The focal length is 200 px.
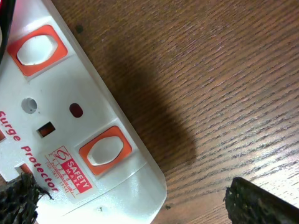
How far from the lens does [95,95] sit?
0.094 metres

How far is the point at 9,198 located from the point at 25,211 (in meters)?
0.016

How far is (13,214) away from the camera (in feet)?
0.246

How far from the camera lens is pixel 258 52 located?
10.9cm

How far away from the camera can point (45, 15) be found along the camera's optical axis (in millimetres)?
88

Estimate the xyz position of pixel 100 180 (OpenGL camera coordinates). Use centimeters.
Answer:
(-2.4, -3.4, -9.7)

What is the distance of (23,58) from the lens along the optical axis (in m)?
0.087

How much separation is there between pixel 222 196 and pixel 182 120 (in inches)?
2.12

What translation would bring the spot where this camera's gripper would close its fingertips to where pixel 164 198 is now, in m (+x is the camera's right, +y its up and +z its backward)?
(0.015, -0.010, -0.010)

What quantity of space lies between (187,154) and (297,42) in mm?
81

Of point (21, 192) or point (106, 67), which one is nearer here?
point (21, 192)

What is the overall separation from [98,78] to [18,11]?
0.046 m

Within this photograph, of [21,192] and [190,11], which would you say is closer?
[21,192]

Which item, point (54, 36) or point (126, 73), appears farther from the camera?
point (126, 73)

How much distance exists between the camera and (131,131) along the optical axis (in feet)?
0.349

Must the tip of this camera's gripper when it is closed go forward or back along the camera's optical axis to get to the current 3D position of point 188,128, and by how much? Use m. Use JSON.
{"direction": "forward", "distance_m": 0.022}

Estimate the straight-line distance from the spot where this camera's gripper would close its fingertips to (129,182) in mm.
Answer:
5

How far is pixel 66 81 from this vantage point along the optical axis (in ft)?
0.299

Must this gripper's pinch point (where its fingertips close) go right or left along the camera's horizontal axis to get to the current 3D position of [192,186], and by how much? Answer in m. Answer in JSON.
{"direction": "right", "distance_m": 0.033}

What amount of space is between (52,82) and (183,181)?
9.2 cm

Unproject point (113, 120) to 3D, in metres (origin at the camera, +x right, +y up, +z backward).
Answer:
(-0.018, -0.004, -0.098)

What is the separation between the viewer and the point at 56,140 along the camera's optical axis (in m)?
0.094

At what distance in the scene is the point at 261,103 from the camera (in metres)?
0.114

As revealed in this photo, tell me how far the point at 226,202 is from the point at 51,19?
0.122m

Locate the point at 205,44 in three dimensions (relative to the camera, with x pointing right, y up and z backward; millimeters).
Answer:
(29, 35, -108)
